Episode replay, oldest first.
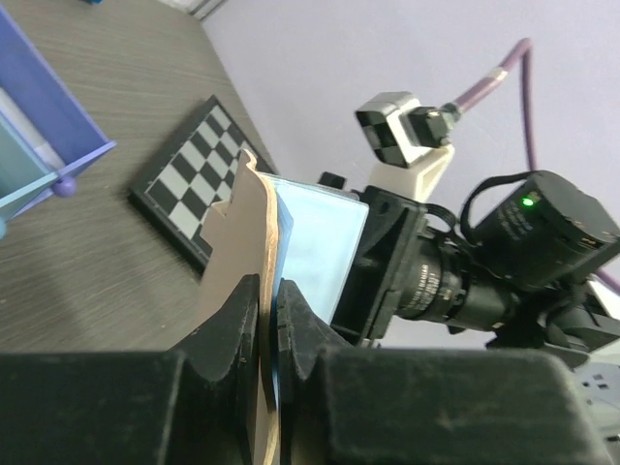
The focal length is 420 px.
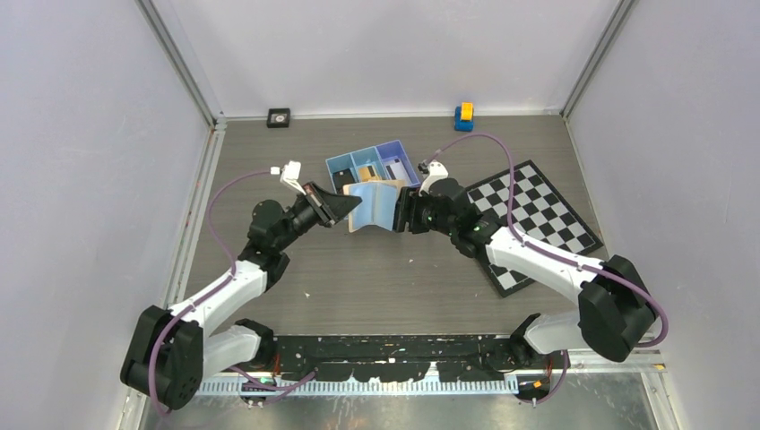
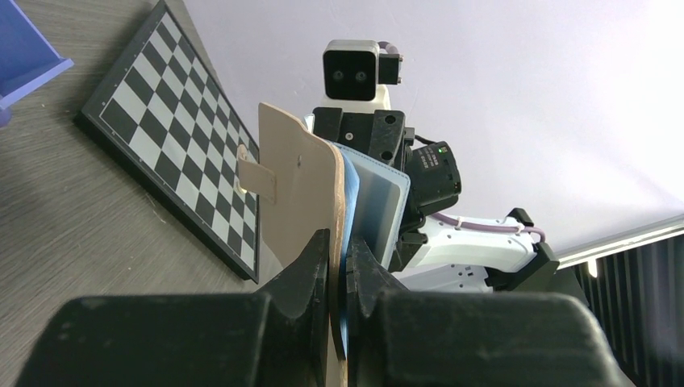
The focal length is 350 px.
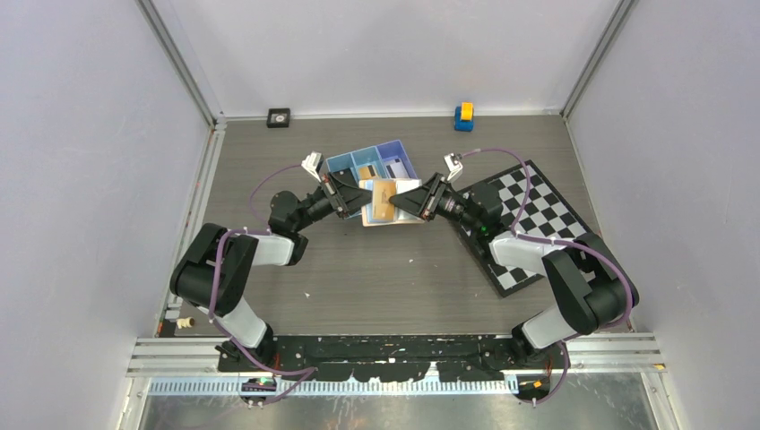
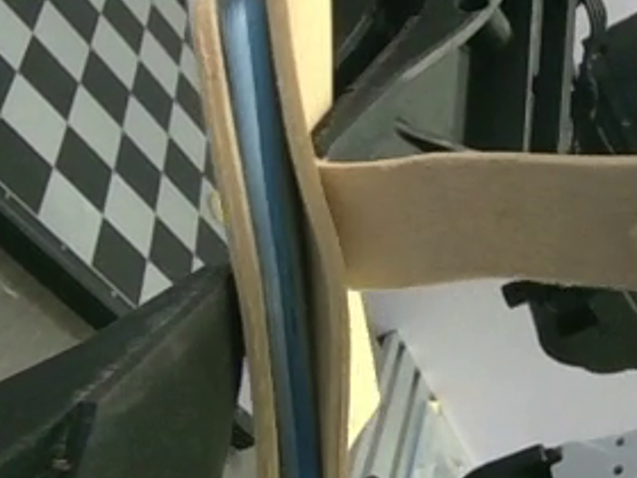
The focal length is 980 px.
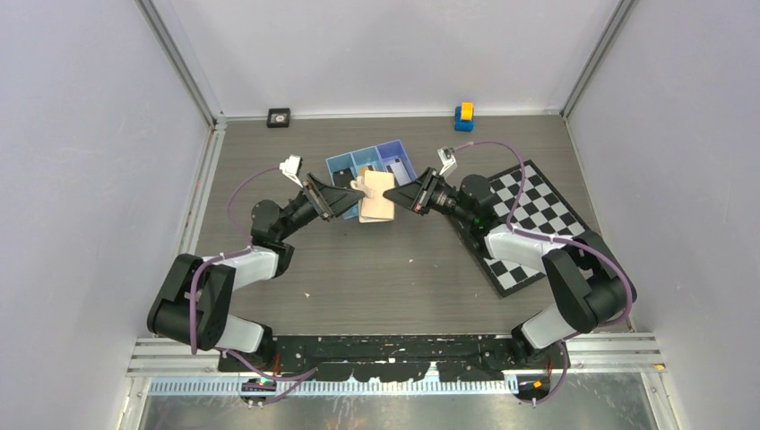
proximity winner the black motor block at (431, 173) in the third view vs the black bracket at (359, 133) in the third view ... the black bracket
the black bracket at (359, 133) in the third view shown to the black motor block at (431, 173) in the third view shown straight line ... 10cm
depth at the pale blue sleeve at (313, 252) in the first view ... 16cm
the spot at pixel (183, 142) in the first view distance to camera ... 53cm
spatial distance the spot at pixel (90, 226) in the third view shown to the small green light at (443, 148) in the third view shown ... 32cm
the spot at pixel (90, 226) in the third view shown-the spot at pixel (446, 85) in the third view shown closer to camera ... the spot at pixel (90, 226) in the third view shown
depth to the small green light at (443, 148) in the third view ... 34cm
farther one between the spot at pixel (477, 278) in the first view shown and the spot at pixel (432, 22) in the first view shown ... the spot at pixel (432, 22) in the first view shown
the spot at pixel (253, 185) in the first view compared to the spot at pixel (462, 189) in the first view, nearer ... the spot at pixel (253, 185) in the first view
